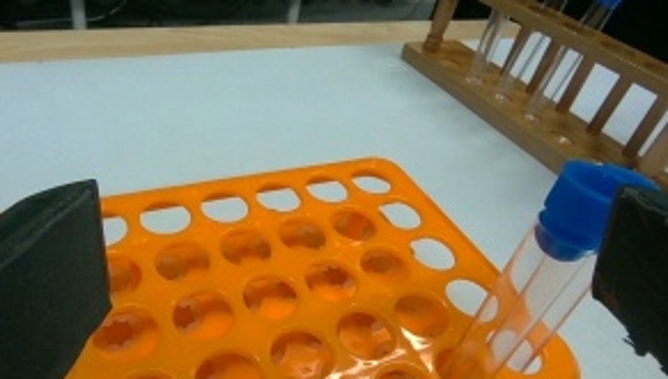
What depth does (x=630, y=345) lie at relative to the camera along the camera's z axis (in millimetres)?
246

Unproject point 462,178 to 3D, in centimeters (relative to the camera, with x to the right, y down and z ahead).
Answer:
(8.3, -0.8, 33.0)

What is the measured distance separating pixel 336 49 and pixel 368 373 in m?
0.355

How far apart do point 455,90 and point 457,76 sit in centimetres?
1.3

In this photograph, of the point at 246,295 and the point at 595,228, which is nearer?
the point at 595,228

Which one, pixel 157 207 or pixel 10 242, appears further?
pixel 157 207

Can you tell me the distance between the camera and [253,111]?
1.114 feet

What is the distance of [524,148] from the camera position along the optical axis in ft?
1.232

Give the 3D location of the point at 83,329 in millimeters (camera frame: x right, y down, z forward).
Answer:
(-40, 22, 77)

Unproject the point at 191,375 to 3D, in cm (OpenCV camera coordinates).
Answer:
(-3.9, 5.0, 13.4)

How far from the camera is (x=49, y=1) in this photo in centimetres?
184.9

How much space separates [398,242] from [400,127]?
0.604ft

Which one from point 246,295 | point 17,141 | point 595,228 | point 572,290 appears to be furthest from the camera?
point 17,141

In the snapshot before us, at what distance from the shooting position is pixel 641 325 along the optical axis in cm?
7.9

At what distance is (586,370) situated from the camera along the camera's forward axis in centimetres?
22.9

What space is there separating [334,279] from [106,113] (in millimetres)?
204

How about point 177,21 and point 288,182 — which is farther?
point 177,21

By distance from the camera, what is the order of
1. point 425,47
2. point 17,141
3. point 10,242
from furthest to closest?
1. point 425,47
2. point 17,141
3. point 10,242

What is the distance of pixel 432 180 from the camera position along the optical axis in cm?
32.0

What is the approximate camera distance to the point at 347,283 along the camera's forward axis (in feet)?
0.580

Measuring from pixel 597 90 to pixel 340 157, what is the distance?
313 mm

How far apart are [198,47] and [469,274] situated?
0.348 meters

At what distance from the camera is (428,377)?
0.150 meters
